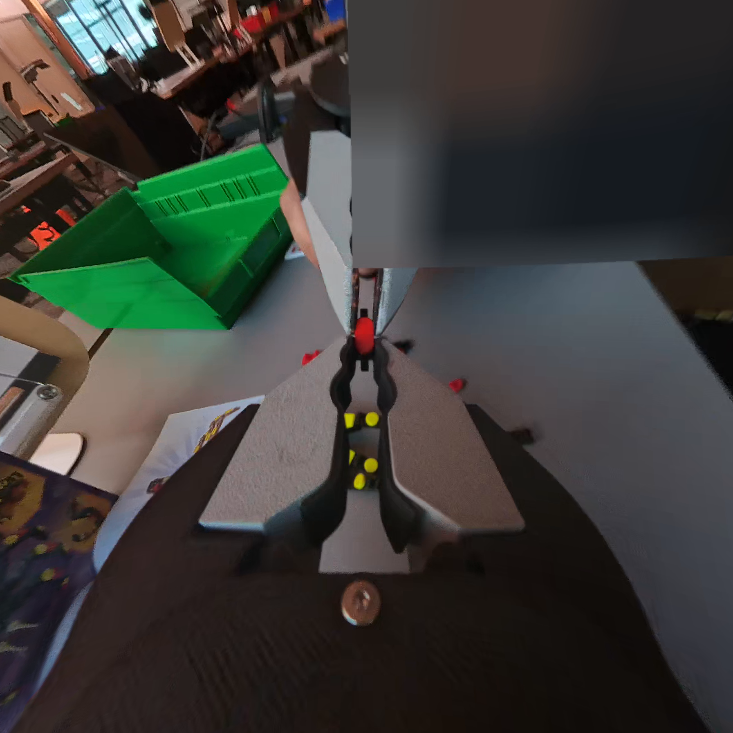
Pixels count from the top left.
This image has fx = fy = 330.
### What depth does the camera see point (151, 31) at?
498.3cm.

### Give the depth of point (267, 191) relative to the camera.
42.6cm.

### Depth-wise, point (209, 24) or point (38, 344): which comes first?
Point (38, 344).

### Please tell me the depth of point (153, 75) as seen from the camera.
299.1cm.

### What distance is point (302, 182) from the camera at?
14.9cm.

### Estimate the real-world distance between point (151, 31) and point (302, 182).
757.2cm.

